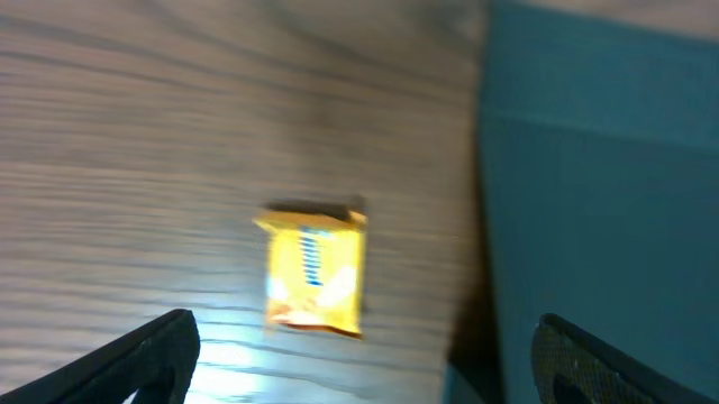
1. In order to align with the yellow cracker packet at pixel [316, 258], should the arm translate left or right?
left
2. What's the forward offset of the yellow cracker packet at pixel [316, 258] from the fingertips along the tool axis?
9.7 cm
